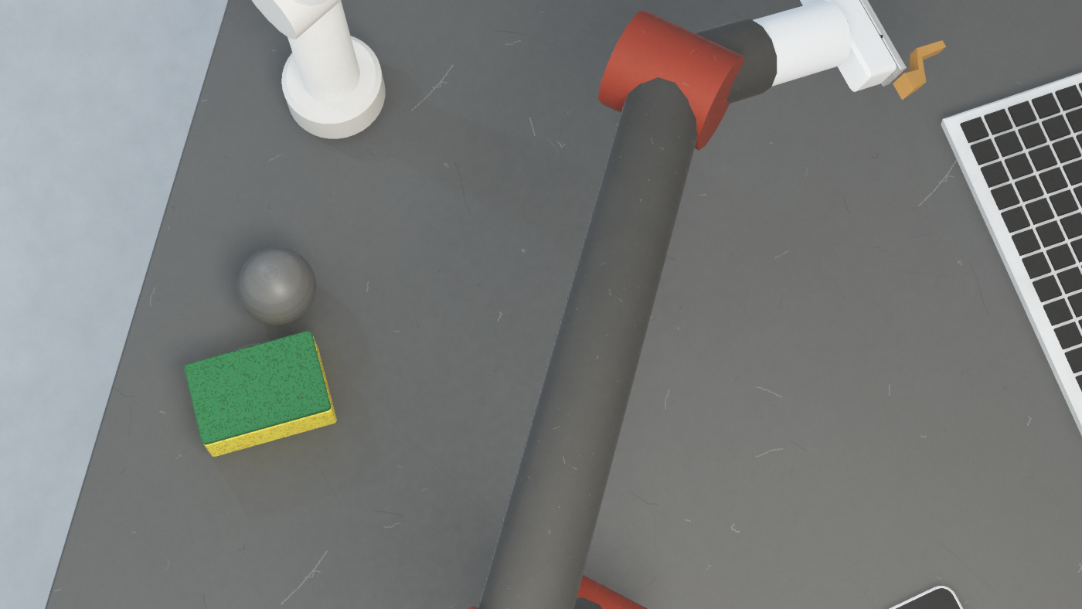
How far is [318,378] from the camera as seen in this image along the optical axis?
1.492m

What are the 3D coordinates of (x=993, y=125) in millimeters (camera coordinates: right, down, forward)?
(335, -132, 1561)

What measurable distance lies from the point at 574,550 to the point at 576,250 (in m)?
0.422

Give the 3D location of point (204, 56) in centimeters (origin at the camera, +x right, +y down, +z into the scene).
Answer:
(-41.7, -30.7, 261.3)

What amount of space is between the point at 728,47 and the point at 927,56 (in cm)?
18.4

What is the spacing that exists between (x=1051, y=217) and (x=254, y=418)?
59.3 cm

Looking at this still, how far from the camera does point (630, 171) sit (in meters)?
1.309

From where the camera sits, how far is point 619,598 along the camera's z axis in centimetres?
136.0

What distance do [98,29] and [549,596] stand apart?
65.21 inches

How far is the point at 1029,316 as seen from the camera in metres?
1.521

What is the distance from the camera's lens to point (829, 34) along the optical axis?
1.427 m

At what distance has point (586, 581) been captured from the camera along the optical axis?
4.477 ft

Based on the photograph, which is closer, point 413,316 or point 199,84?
point 413,316

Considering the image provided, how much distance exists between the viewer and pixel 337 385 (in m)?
1.530

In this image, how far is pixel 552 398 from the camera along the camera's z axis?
1.224m

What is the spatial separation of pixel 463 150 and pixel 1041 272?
1.427 feet

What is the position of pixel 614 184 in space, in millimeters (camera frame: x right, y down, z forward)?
(46, -75, 1308)

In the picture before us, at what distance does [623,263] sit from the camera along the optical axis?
4.169ft

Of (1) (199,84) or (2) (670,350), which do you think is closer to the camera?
(2) (670,350)

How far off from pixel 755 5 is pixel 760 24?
218mm
